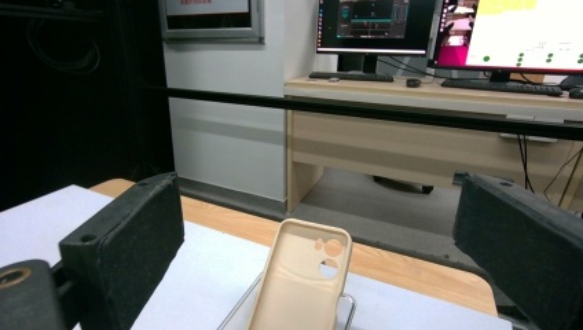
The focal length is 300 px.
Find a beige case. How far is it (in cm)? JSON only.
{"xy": [307, 266], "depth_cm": 30.1}
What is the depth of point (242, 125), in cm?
162.6
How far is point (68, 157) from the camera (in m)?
1.365
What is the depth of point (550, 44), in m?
1.228
